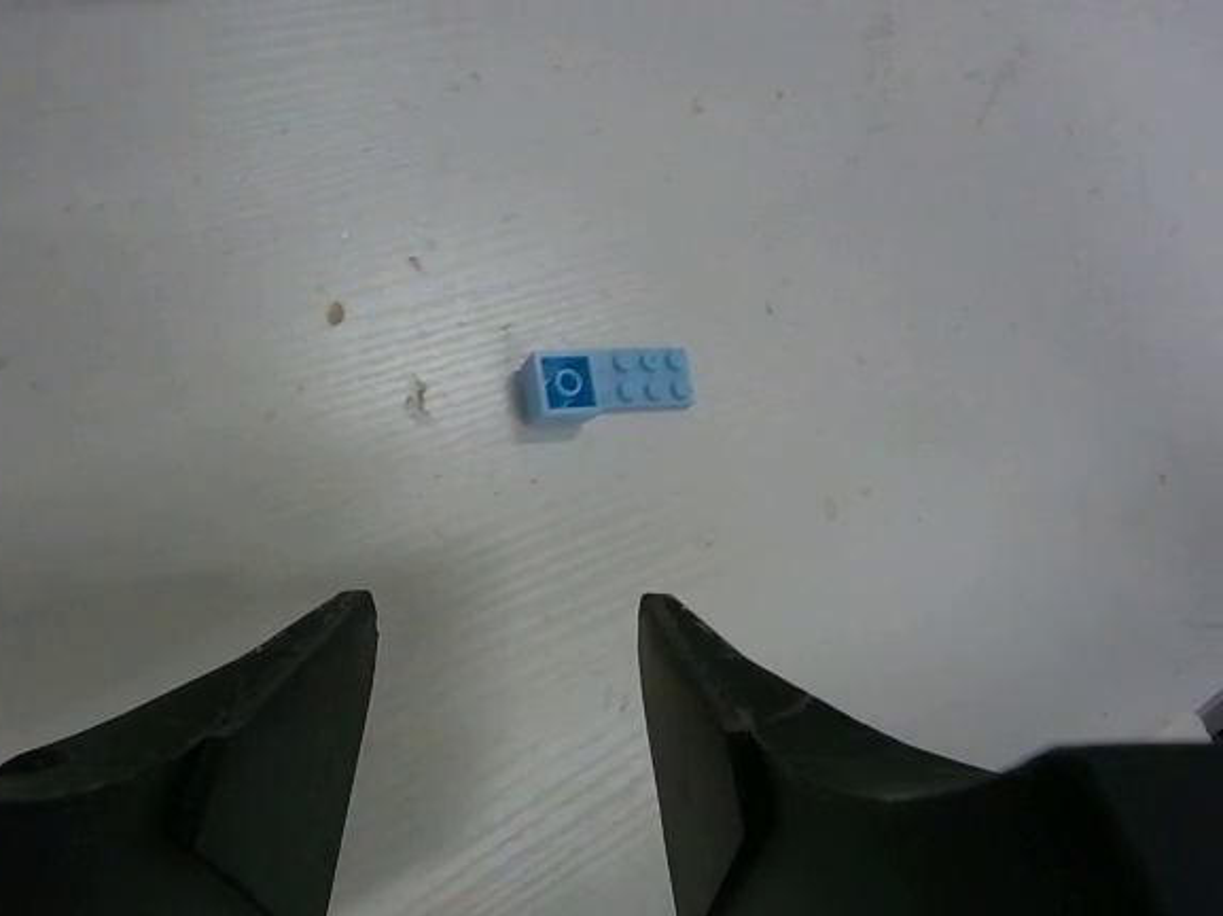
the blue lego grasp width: 1.7 cm
